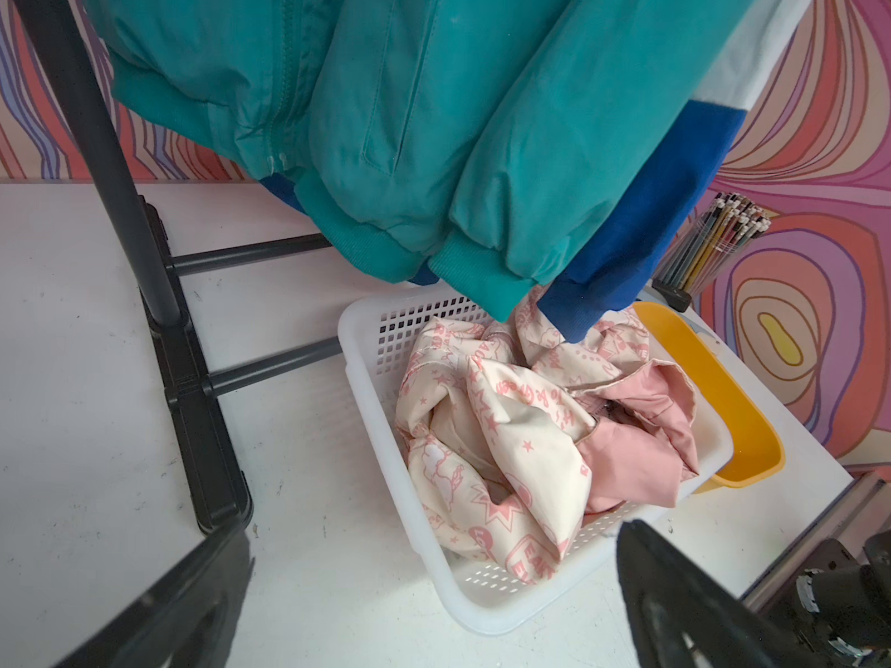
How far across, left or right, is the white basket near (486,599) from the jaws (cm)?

Approximately 3.8 cm to the right.

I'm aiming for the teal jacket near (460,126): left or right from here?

Right.

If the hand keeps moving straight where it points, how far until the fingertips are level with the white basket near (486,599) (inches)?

Around 3.0 in to go.

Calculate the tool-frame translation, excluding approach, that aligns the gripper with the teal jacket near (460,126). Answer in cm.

It's 1.7 cm to the right and 8.8 cm up in the gripper's frame.

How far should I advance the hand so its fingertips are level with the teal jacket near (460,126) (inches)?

Estimated 5.9 in.

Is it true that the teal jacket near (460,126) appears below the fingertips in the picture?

No.

